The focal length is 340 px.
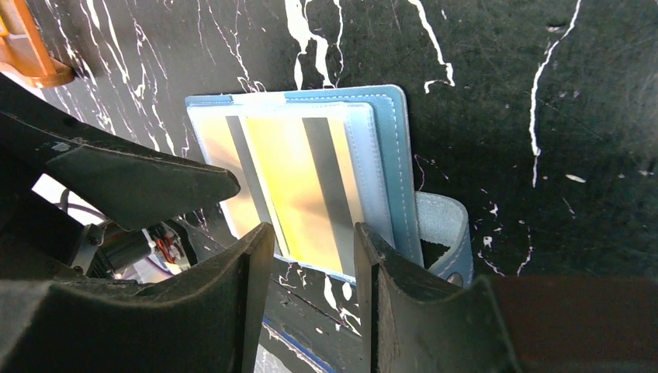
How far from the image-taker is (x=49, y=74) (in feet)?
1.092

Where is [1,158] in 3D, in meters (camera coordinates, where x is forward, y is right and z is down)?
(0.147, -0.144, -0.014)

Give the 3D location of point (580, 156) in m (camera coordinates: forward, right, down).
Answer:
(0.089, 0.067, -0.009)

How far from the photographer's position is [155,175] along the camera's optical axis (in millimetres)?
167

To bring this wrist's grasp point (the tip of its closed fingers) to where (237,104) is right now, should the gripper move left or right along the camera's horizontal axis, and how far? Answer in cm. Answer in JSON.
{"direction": "left", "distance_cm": 3.9}

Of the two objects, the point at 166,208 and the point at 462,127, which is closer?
the point at 462,127

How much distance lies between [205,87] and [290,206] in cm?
9.0

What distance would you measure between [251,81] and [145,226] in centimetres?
10.0

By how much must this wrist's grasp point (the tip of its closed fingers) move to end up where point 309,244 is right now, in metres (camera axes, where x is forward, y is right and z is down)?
(0.032, -0.003, 0.012)

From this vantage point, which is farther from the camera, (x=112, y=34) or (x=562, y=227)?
(x=112, y=34)

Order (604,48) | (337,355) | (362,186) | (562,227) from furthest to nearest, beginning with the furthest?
(337,355) > (362,186) > (562,227) > (604,48)

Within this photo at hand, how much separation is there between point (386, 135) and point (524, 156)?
4.5cm

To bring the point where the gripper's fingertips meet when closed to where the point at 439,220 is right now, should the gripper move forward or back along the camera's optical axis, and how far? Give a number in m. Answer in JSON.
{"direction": "back", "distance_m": 0.024}

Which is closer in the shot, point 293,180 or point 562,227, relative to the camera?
point 562,227

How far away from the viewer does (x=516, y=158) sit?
10.0 centimetres

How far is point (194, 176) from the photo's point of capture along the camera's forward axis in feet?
0.559

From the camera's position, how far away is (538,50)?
0.085 meters

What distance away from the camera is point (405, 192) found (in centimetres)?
12.7

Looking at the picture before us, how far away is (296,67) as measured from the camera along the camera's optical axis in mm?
142

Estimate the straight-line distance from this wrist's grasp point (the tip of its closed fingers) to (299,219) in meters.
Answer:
0.027

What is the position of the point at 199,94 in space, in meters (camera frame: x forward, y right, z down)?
(0.204, -0.079, -0.058)

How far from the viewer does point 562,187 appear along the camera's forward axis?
0.312 feet

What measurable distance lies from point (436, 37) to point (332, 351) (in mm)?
225

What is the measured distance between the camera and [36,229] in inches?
6.58

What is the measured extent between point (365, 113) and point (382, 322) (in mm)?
72

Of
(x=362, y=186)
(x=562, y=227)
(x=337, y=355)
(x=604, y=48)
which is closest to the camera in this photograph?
(x=604, y=48)

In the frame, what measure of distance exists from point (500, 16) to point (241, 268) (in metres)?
0.097
